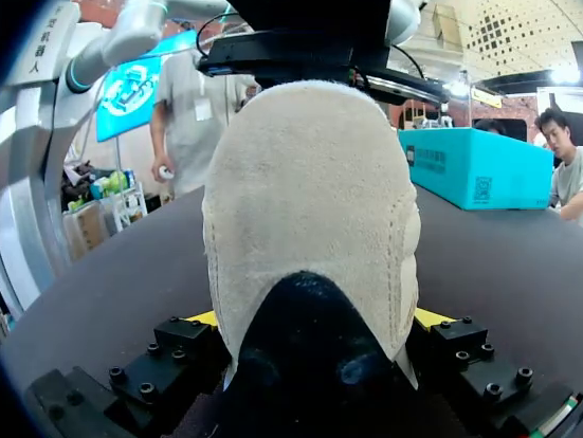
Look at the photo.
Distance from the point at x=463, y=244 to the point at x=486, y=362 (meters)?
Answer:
0.202m
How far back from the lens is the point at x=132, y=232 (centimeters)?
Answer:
34.0cm
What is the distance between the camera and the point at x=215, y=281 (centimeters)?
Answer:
6.6cm
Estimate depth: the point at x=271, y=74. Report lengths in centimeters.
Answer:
9.3cm
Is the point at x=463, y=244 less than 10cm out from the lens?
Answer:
no
